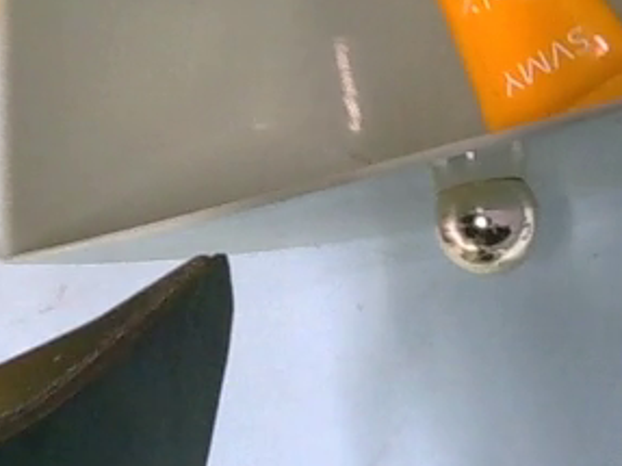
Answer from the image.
Is the spot at (315, 66) nearer the camera than the spot at (620, 454), or is it the reverse?
Answer:
The spot at (620, 454)
How far is the spot at (222, 24) from me, looking through this camera? Answer in mm.
Answer:
Around 251 millimetres
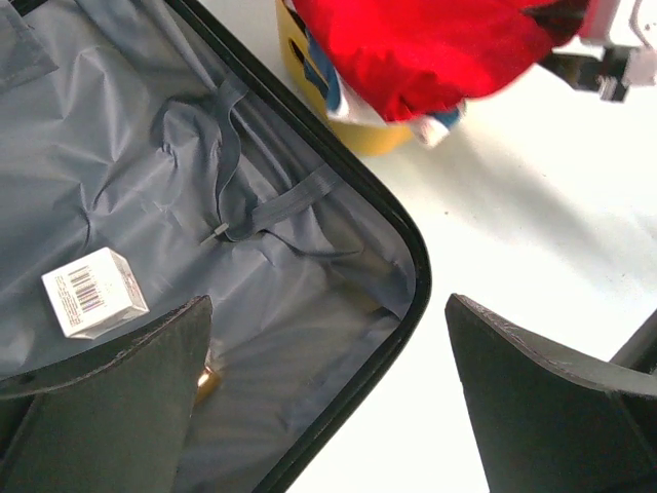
Is the spot at (609, 434) nearer the camera than the spot at (573, 346), or is it the reverse?
Answer:
The spot at (609, 434)
How far is the spot at (290, 429) from me, looking through this camera? Answer in mm.
Answer:
Around 293 millimetres
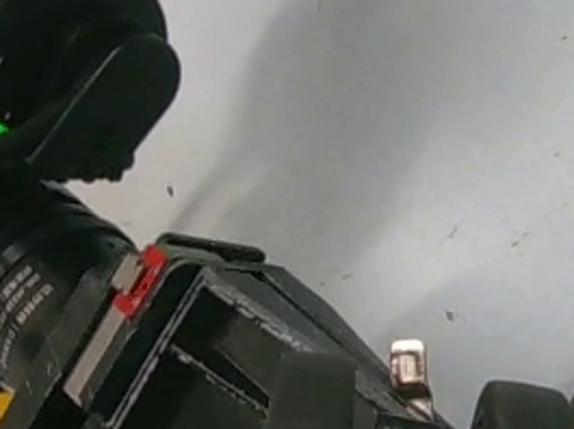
Is the spot at (466, 278) nearer the camera than the spot at (109, 213), or is it the reverse?
Answer:
The spot at (466, 278)
How far is the spot at (61, 339) from me, looking through this camera? Answer in mm.
Answer:
Around 237 millimetres
